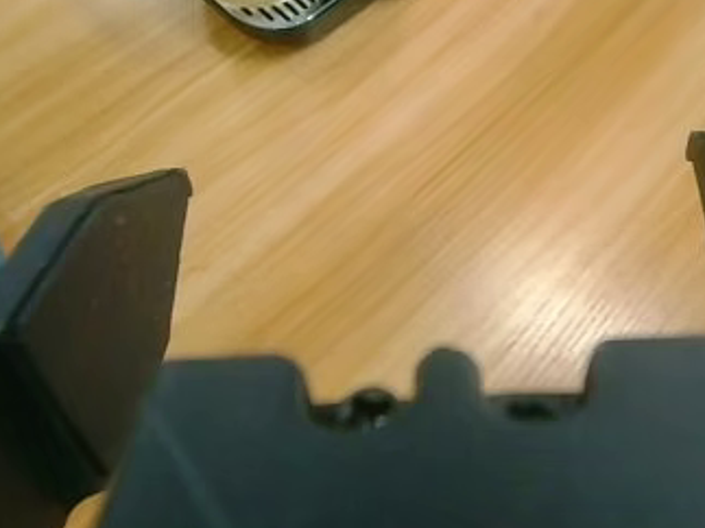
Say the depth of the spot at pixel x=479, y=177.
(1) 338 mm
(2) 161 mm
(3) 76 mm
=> 1
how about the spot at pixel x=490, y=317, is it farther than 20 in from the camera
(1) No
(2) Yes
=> 1
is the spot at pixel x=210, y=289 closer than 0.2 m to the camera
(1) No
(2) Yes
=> 1
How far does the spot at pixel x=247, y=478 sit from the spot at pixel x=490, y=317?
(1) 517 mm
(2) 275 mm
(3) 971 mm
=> 2
